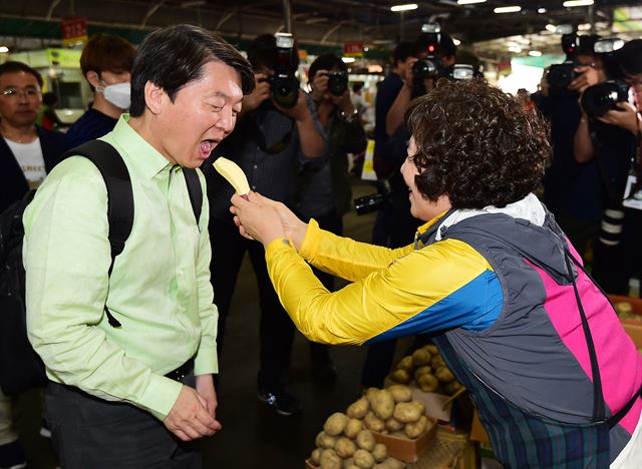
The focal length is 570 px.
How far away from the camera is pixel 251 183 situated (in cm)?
270

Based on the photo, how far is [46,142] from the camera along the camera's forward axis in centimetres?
287

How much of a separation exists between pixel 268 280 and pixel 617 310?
1.66 metres

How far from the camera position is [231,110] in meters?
1.30

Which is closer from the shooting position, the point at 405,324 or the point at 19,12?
the point at 405,324

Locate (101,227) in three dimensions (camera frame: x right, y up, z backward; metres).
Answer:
(-0.44, 0.01, -1.14)

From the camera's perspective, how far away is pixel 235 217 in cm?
154

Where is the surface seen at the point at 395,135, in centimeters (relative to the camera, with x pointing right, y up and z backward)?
(36, 47, -272)

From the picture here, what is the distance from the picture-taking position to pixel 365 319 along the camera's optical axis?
1179 mm

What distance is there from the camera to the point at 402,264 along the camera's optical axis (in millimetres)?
1159

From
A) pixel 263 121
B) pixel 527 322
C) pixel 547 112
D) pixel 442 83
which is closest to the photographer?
pixel 527 322

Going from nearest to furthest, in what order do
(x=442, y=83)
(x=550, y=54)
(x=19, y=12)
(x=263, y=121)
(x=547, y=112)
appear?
(x=442, y=83) → (x=263, y=121) → (x=547, y=112) → (x=19, y=12) → (x=550, y=54)

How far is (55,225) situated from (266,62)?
6.10 feet

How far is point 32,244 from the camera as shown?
1136mm

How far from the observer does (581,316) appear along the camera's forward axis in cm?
119

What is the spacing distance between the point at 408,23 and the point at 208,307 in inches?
605

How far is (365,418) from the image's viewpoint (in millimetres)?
2262

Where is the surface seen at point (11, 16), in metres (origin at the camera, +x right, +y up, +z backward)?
(-5.37, 3.79, -9.92)

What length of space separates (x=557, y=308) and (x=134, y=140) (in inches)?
38.0

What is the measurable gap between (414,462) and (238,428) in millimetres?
1066

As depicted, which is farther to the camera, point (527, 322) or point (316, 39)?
point (316, 39)

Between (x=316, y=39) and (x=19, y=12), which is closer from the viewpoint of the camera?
(x=19, y=12)

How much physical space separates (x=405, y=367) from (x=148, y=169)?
1.81 meters
